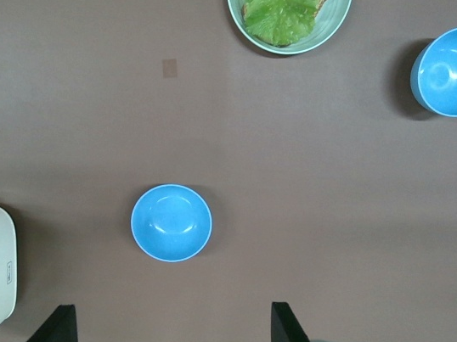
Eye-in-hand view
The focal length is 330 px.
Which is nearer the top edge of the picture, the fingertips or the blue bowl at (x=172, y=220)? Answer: the blue bowl at (x=172, y=220)
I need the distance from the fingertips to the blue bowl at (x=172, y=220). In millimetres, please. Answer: roughly 422 mm
